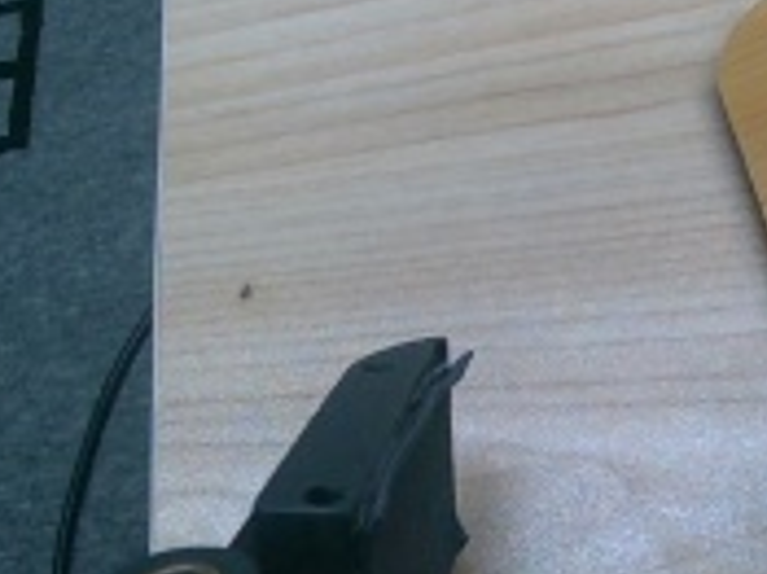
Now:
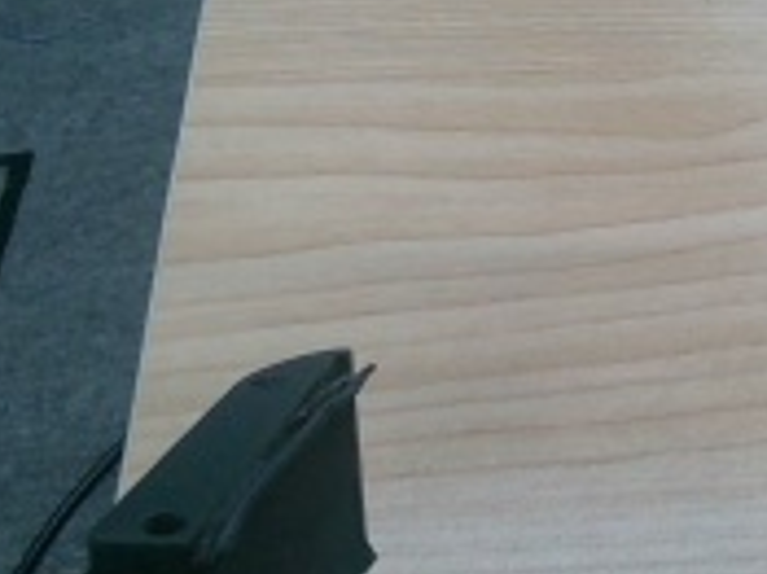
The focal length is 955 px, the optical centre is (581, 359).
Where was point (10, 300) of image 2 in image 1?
[48, 147]
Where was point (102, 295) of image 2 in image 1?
[135, 134]
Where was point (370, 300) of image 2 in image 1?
out of view
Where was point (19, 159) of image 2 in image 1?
[30, 4]
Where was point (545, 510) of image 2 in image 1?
[567, 157]
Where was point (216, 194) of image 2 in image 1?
out of view
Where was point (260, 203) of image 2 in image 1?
out of view
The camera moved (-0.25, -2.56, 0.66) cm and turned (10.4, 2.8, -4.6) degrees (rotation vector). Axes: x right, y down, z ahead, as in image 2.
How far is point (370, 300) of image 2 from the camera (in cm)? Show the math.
Same point in image 1: out of view, so can't triangulate
Depth by eye ~ 15.3 cm
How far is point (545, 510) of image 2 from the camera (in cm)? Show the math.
Same point in image 1: (567, 157)
Lens distortion: small
Corrected for the turn = (567, 157) rotated by (-10.4, -2.8, 4.6) degrees = (530, 331)
Disparity in y = 331 - 510 = -179 px
Pixels from centre = 331 - 359 = -28 px
Depth = (focal length * move down - pixels from centre * move ahead) / disparity = (955 * (-2.56) - (-28) * 0.66) / (-179) = (-2444.8 - (-18.48)) / (-179) = -2426.32 / (-179) = 13.6 cm
